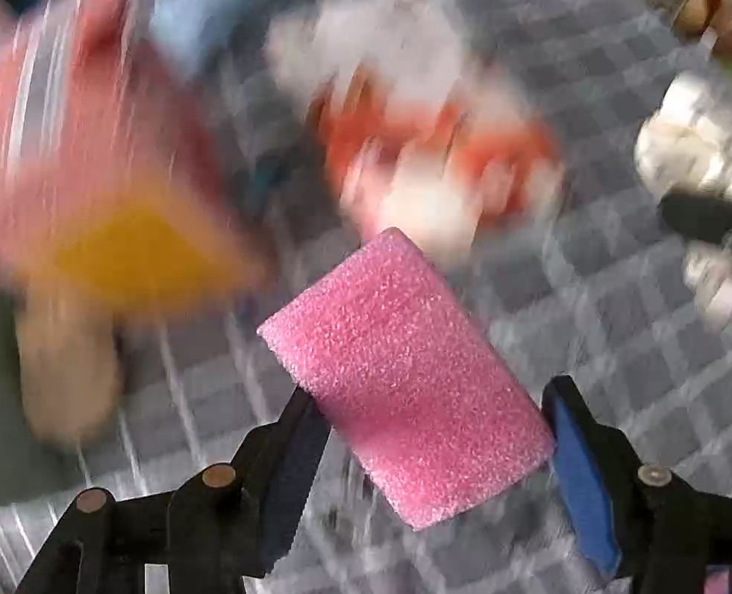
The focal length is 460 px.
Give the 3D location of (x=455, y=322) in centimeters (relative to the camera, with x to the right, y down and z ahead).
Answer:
(2.0, 0.6, 10.0)

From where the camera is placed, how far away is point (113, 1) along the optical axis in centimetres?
12.0

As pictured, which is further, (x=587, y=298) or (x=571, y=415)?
(x=587, y=298)

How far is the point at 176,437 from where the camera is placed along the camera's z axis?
0.23 m

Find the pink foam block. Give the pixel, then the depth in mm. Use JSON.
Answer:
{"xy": [407, 378], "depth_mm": 102}

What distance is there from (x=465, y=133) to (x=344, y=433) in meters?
0.14

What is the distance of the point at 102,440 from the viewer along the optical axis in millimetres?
230

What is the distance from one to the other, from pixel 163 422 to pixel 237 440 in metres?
0.04

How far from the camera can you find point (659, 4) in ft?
1.21

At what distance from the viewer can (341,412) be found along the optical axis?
0.342 ft

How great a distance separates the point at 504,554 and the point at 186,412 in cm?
18.0

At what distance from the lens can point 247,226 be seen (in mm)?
248

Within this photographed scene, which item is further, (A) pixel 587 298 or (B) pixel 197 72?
(B) pixel 197 72

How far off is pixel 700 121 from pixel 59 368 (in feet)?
1.06

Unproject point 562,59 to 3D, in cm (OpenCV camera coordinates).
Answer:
(12.5, -15.7, 25.3)

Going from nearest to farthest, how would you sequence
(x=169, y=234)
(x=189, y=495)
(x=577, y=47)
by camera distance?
1. (x=189, y=495)
2. (x=169, y=234)
3. (x=577, y=47)

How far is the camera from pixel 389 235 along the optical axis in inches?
4.02

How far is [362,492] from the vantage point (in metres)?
0.21
